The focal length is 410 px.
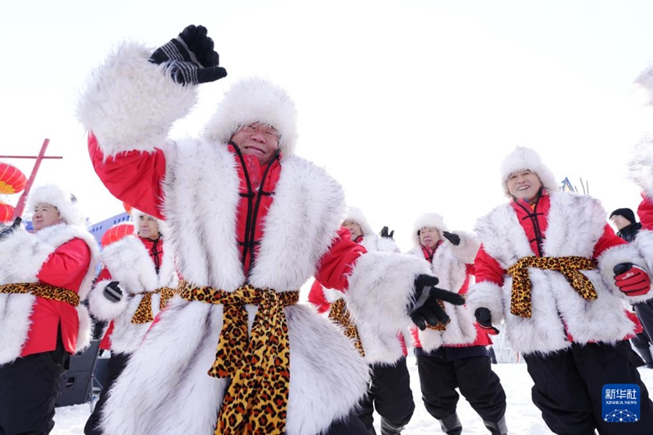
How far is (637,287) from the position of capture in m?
2.29

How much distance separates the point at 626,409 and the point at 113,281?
153 inches

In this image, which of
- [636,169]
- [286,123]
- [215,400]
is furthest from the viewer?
[636,169]

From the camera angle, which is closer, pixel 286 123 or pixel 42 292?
pixel 286 123

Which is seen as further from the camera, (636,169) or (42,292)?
(42,292)

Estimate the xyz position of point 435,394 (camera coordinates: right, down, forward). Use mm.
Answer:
(1047, 1701, 3945)

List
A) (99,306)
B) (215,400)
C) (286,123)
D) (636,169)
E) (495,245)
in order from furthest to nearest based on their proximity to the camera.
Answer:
(99,306) → (495,245) → (636,169) → (286,123) → (215,400)

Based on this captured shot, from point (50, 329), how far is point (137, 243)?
126 centimetres

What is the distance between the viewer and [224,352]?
1.35m

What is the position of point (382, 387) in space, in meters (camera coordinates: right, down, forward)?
(0.52, 1.58, 3.83)

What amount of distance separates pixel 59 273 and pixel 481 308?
305cm

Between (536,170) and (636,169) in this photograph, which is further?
(536,170)

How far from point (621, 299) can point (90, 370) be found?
6391 millimetres

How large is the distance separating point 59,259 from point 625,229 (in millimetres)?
4488

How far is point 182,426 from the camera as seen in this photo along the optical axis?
125 centimetres

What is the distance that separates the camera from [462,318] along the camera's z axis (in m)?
3.93

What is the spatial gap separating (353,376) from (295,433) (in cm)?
31

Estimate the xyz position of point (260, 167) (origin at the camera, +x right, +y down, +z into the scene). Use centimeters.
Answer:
(-29, -22, 183)

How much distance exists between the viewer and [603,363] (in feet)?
7.79

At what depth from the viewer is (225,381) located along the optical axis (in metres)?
1.38

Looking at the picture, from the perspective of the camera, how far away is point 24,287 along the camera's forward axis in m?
3.06

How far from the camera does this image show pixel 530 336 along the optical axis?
2516mm

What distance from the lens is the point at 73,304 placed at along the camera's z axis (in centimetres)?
331
